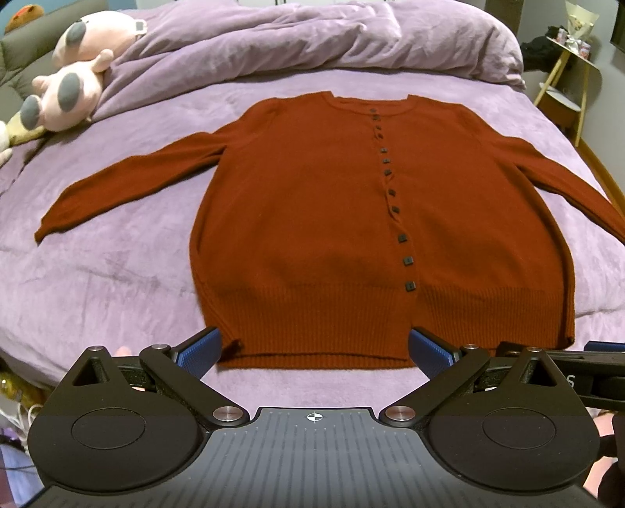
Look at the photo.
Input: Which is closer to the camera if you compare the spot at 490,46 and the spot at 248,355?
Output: That's the spot at 248,355.
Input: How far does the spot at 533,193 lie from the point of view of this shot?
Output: 33.3 centimeters.
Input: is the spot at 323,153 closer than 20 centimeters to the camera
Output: No
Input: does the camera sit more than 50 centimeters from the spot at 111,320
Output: No
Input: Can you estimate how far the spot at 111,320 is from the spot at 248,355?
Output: 18.2 centimeters or so.
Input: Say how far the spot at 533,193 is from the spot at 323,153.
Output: Around 32.4 centimeters.
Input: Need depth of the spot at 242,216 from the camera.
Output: Estimated at 33.4 centimeters.
